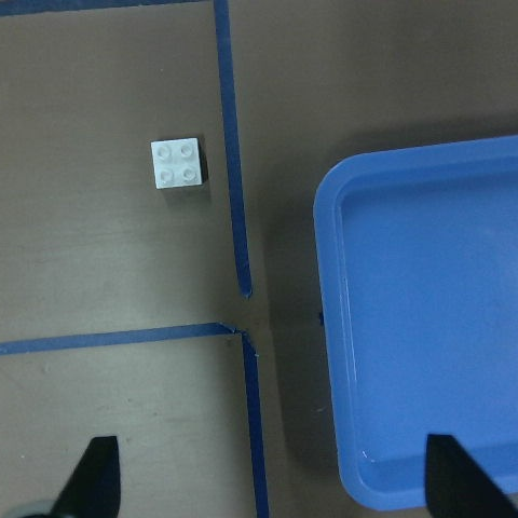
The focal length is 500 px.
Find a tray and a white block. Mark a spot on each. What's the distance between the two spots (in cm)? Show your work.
Tray: at (447, 242), depth ≈ 35.9 cm
White block: at (176, 157), depth ≈ 34.2 cm
Difference across the image ≈ 20.1 cm
Depth difference = 35.9 - 34.2 = 1.7 cm
Straight-line distance = √(difference across the image² + depth difference²) = √(20.1² + 1.7²) = 20.2 cm
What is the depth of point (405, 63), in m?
0.342
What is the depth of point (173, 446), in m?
0.380
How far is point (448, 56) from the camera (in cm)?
34.2
